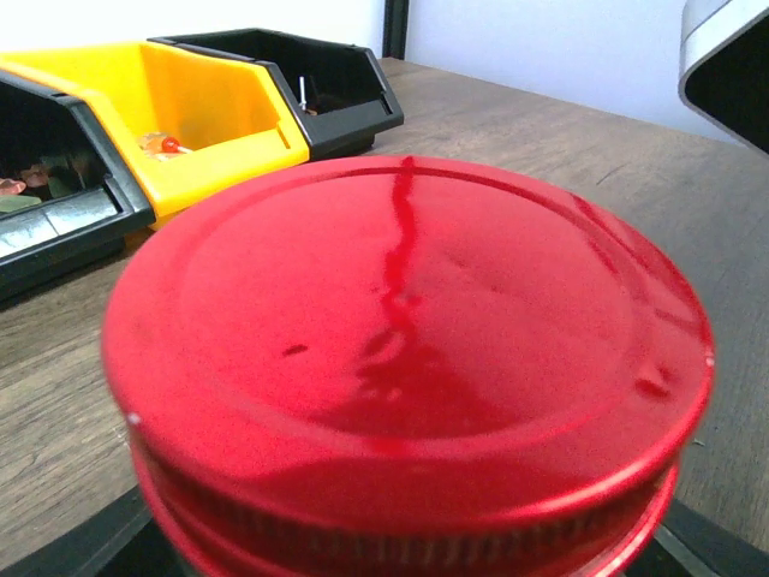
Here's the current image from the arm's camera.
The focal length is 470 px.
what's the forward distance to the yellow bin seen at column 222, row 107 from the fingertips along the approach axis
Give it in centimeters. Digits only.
30.9

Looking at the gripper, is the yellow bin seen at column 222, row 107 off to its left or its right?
left

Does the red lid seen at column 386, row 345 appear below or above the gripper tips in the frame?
above

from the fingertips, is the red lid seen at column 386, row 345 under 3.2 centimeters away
no

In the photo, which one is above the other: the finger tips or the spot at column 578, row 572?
the finger tips

